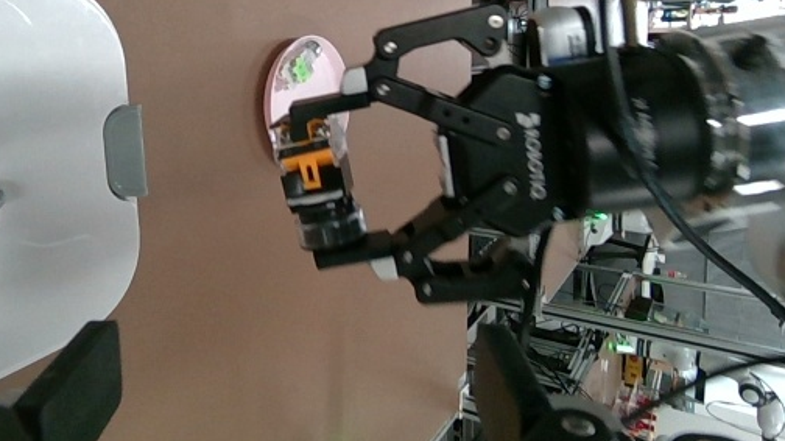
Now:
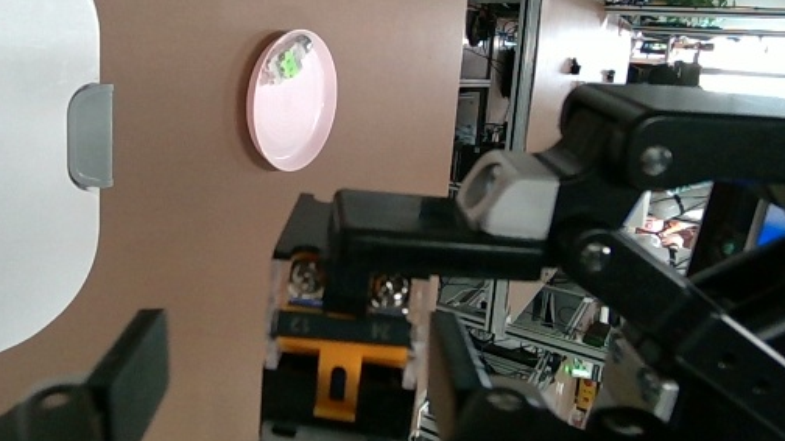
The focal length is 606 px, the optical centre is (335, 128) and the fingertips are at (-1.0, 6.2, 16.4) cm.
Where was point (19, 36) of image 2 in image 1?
[57, 71]
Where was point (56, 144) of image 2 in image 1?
[96, 161]
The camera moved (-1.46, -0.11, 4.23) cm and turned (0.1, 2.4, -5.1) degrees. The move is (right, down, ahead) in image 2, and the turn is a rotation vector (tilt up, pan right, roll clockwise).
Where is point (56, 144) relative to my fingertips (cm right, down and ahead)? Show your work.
Same point in image 1: (96, 161)
Lens distortion: small
Without the rotation = (96, 161) rotated by (-0.1, -2.4, 5.1) degrees = (64, 140)
Parallax in x = 64 - 56 = 8 px, too small to triangulate
Depth by eye ~ 34.6 cm
Right of the camera = (x - centre x) * depth / focal length = (56 - 335) * 34.6 / 606 = -15.9 cm
Down from the camera = (y - centre y) * depth / focal length = (144 - 128) * 34.6 / 606 = 0.9 cm
From the fingertips = (right, down, depth) - fingertips = (-15.9, 0.9, 34.6) - (-1.0, 6.2, 16.4) = (-14.9, -5.3, 18.2) cm
Between the fingers? no
